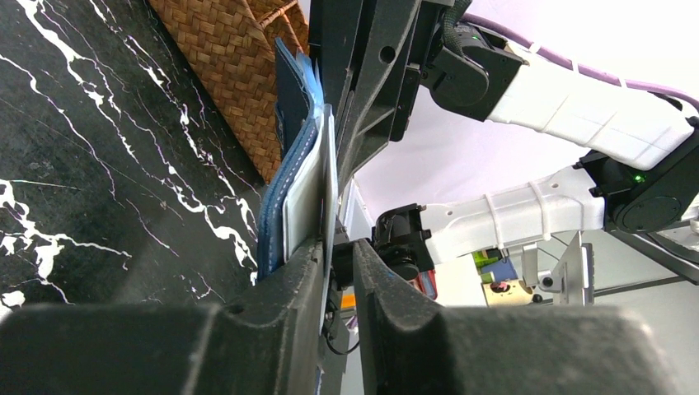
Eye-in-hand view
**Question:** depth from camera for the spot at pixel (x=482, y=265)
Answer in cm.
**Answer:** 301.0 cm

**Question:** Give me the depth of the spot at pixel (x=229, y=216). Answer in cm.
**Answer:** 32.9 cm

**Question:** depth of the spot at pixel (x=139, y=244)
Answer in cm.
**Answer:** 23.0 cm

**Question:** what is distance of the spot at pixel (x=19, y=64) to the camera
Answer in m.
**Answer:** 0.191 m

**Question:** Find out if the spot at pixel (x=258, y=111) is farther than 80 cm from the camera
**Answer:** nope

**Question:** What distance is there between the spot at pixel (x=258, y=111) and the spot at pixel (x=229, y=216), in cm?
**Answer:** 10.5 cm

